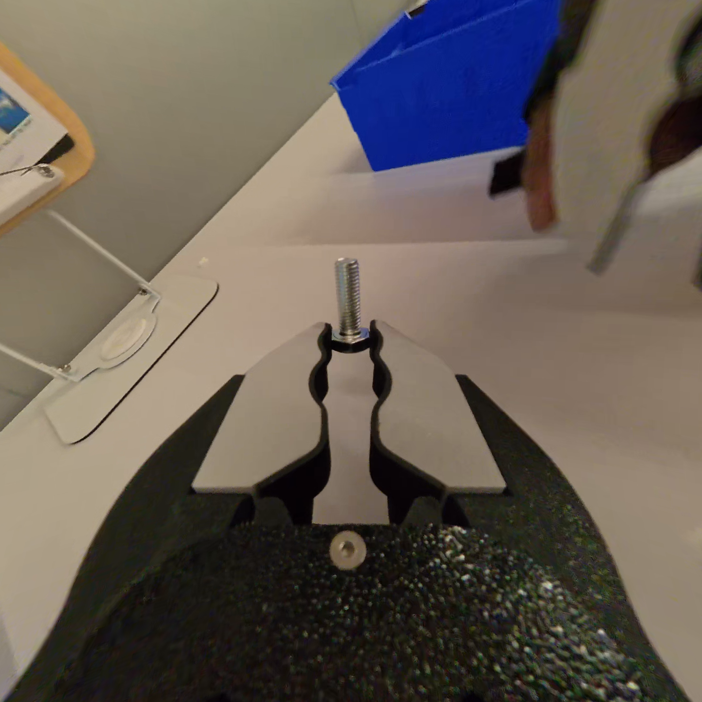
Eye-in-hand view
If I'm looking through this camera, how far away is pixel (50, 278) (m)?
0.38 m

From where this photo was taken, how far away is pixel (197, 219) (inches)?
20 in

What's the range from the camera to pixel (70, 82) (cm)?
36 cm

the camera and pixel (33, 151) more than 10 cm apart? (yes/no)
Yes

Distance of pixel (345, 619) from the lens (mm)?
43 mm

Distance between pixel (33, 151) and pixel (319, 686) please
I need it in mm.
462 mm

